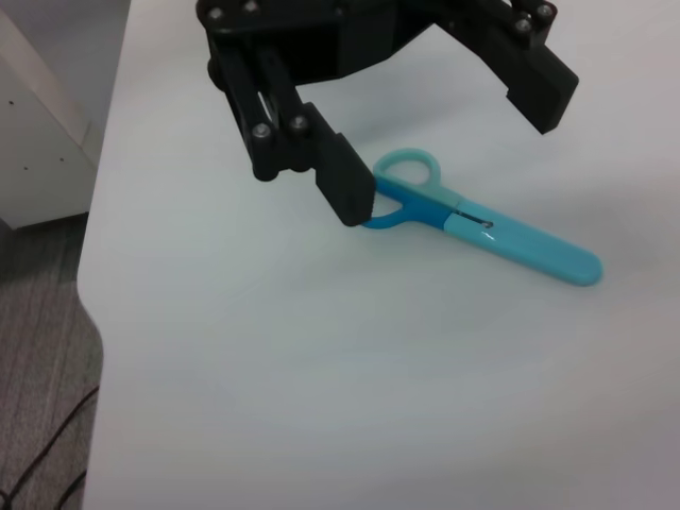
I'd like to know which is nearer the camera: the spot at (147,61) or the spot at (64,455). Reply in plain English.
Of the spot at (147,61) and the spot at (64,455), nearest the camera position is the spot at (147,61).
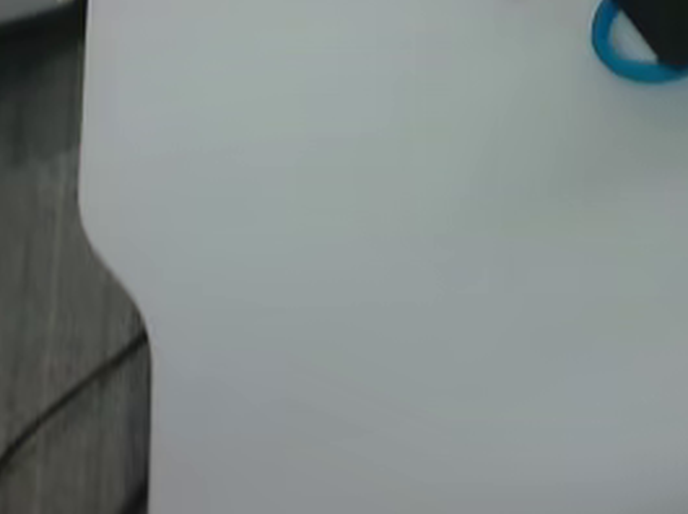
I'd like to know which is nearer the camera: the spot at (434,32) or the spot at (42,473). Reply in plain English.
Of the spot at (434,32) and the spot at (42,473), nearest the camera position is the spot at (434,32).
